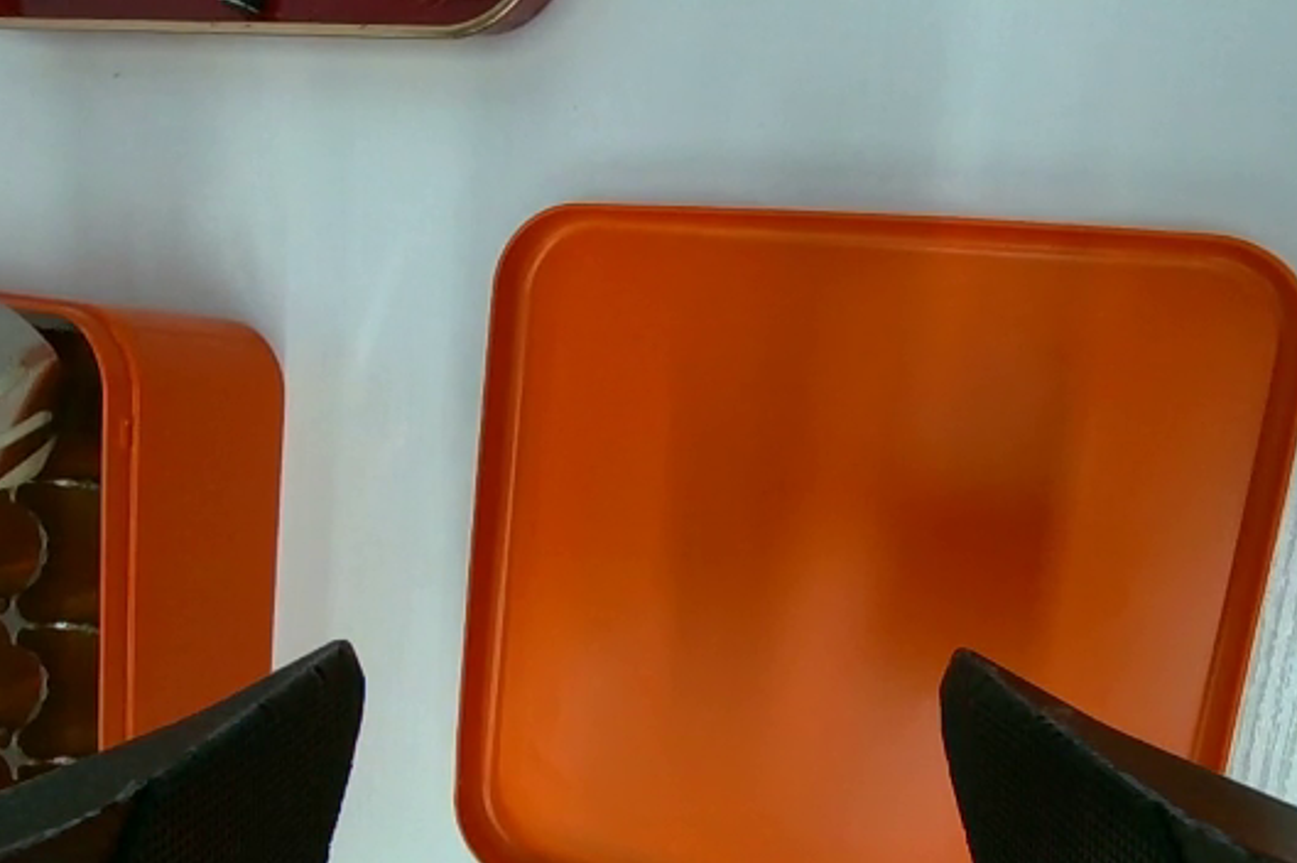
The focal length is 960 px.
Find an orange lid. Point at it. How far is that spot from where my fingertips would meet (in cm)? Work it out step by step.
Where the fingertips would meet: at (648, 674), depth ≈ 14.9 cm
Orange lid: at (805, 454), depth ≈ 23.3 cm
Forward = object depth − fingertip depth = 23.3 − 14.9 = 8.4 cm
Right of the fingertips ≈ 3.7 cm
Down from the fingertips ≈ -4.3 cm
Distance = √(forward² + right² + down²) = √(8.4² + 3.7² + (-4.3)²) = 10.1 cm
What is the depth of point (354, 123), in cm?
27.0
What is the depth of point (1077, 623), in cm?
21.5
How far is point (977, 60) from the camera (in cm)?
20.8
